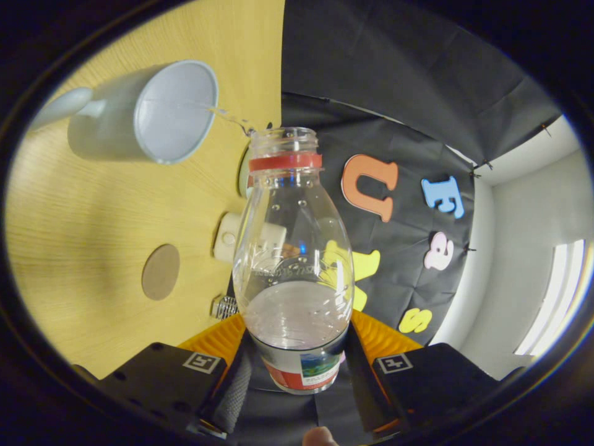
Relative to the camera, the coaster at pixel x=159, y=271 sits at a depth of 25.9 cm.
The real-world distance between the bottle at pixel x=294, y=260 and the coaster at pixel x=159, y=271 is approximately 28.6 cm.
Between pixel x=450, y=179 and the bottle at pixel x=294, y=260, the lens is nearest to the bottle at pixel x=294, y=260.
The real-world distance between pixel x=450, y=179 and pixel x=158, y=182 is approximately 153.7 cm.
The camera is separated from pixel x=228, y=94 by 34.0 cm.
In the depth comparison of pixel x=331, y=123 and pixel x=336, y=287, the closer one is pixel x=336, y=287.
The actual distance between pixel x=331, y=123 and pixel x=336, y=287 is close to 105.6 cm.
